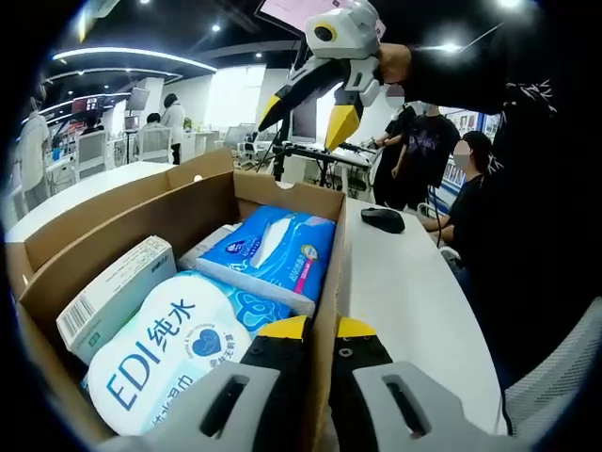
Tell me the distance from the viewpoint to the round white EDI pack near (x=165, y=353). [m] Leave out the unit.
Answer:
0.057
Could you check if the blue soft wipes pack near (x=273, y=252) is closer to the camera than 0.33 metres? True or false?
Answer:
true
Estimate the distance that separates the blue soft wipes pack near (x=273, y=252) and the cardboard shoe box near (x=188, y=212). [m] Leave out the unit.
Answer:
0.101
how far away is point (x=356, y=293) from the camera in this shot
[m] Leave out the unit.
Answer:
0.211
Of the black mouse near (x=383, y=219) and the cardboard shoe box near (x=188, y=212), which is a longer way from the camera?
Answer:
black mouse
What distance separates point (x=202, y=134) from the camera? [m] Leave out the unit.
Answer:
3.373
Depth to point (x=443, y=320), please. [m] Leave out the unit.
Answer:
0.182
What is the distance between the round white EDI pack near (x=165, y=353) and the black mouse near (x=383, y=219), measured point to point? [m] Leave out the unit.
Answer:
0.395
